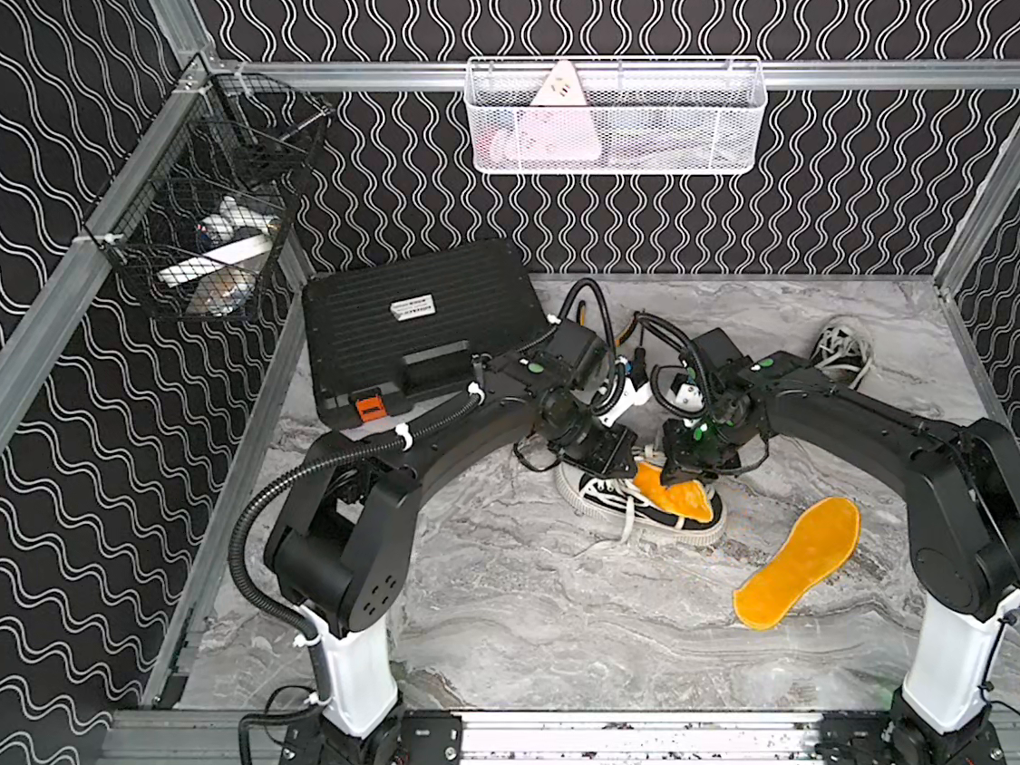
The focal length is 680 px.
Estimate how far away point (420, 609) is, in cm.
86.5
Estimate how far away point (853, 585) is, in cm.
88.2
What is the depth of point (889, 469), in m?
0.55
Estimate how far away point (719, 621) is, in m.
0.86
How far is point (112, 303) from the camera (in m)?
0.78
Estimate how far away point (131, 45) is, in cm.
82.2
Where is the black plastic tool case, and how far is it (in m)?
(379, 337), 1.057 m
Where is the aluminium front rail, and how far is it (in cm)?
(169, 760), 76.2 cm
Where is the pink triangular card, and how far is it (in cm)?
(543, 136), 89.6 cm
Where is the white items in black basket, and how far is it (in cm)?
(220, 281), 83.9 cm
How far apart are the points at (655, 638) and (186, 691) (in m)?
0.56
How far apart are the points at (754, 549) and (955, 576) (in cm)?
41.8
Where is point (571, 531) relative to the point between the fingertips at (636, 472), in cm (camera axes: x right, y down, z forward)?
-8.6, 9.0, 5.3
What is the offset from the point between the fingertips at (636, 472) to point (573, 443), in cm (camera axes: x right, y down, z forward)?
-7.9, -5.2, -10.2
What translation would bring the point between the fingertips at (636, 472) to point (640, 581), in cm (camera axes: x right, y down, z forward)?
0.5, 14.4, 0.9
